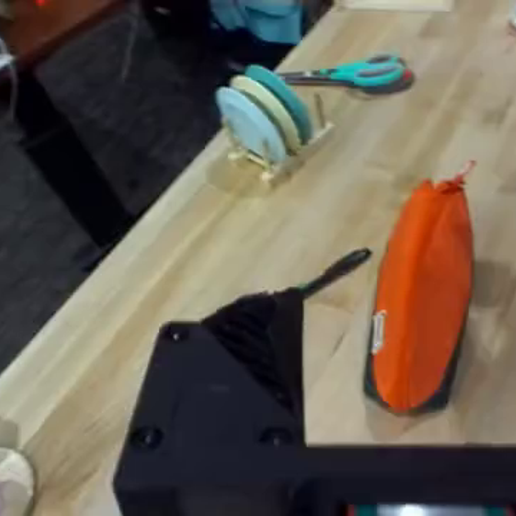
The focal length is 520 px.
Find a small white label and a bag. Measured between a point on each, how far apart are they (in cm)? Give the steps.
Small white label: at (380, 316), depth: about 46.4 cm
Bag: at (427, 263), depth: about 45.8 cm
Difference in the image plane: about 6.2 cm
Depth difference = 46.4 - 45.8 = 0.6 cm
Straight-line distance = sqrt(difference in the image plane^2 + depth difference^2) = sqrt(6.2^2 + 0.6^2) = 6.2 cm
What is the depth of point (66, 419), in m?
0.520
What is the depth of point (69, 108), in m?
2.425
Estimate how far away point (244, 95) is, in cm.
59.7
